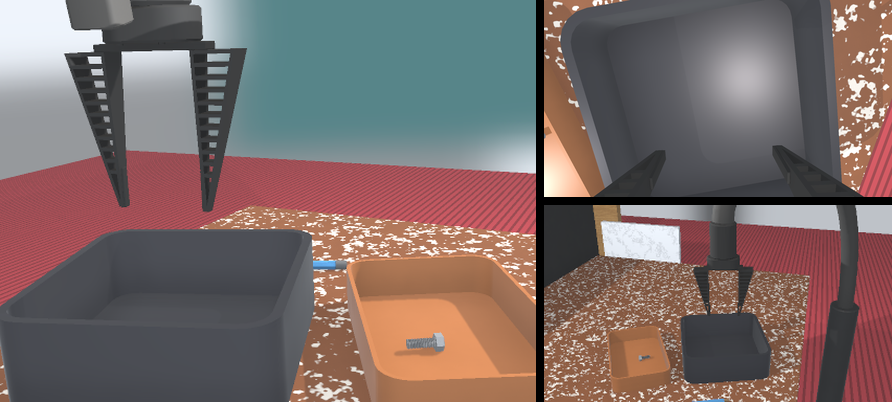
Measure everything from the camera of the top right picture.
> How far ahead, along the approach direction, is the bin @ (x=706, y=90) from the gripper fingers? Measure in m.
0.116 metres
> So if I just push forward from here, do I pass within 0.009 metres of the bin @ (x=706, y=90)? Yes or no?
no
